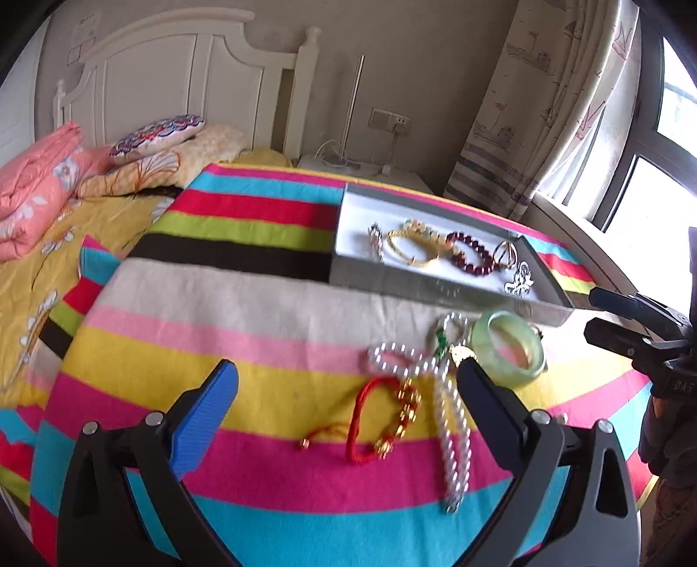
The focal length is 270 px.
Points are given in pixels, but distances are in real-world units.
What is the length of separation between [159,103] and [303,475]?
138.2cm

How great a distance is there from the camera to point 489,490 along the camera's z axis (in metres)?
0.12

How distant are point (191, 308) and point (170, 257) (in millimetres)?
74

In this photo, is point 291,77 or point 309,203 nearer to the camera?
point 309,203

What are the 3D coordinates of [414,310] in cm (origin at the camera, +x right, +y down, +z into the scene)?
(5.8, 2.1, 23.0)

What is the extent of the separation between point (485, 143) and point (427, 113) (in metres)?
0.35

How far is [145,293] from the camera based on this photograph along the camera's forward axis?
0.584ft

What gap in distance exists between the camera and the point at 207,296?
19.4 cm

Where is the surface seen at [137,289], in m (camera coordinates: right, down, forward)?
(-0.181, 0.002, 0.179)

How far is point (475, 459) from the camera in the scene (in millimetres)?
136

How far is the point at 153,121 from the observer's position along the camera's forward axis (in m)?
0.81

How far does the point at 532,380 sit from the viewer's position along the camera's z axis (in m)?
0.18

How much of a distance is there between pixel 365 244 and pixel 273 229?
0.331 feet

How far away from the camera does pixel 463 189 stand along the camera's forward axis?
0.86 meters

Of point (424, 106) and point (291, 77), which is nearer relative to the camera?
point (291, 77)

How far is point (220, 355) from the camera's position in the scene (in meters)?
0.16

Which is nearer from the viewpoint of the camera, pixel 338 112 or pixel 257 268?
pixel 257 268
